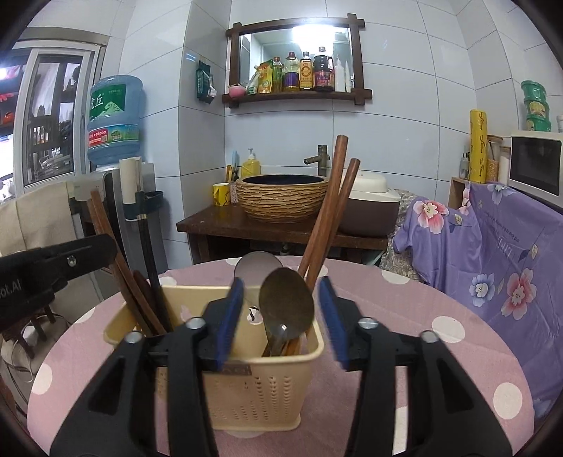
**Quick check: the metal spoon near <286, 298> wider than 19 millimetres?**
Yes

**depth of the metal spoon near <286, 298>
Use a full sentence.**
The metal spoon near <286, 298> lies at roughly 11.8 centimetres from the camera.

